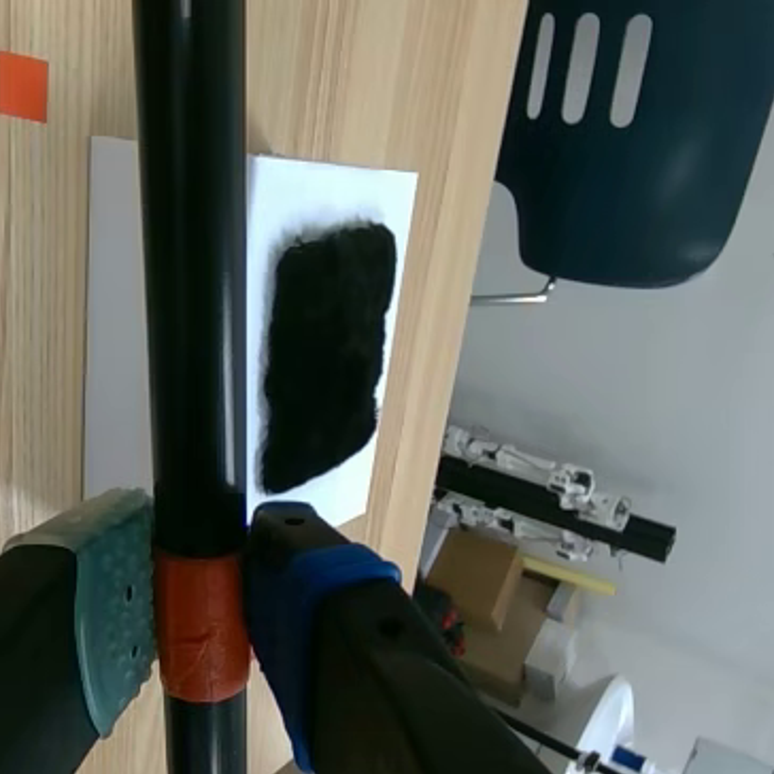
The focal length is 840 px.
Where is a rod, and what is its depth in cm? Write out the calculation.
Position in the image: (190, 483)
Opposite edges: (155, 510), (242, 509)
Size in the image = √((242 − 155)² + (510 − 509)²) = 87 px
Real size ≈ 1.1 cm
Distance from the camera = focal length × real size ÷ size in the image = 840 × 1.1 ÷ 87 = 10.6 cm
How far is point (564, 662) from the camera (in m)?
2.39
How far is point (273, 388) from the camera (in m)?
0.30
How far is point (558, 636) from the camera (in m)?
2.40
